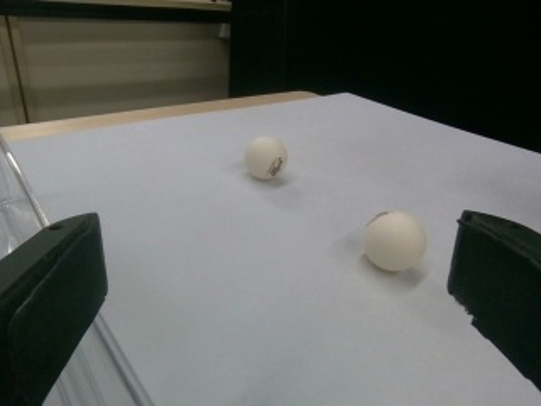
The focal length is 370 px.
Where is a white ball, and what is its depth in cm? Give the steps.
Pixel: (396, 235)
Opposite edges: (364, 241), (426, 241)
Apparent size = 426 - 364 = 62 px
Physical size: about 3.8 cm
Depth = focal length * physical size / apparent size = 370 * 3.8 / 62 = 22.7 cm
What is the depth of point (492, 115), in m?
0.834
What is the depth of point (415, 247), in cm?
22.9
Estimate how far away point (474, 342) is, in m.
0.202
